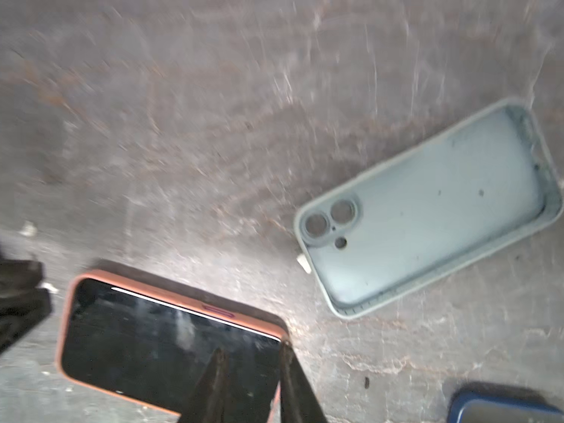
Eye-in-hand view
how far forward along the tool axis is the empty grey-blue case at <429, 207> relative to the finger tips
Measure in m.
0.085 m
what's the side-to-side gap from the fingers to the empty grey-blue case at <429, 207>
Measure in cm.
right 11.4 cm
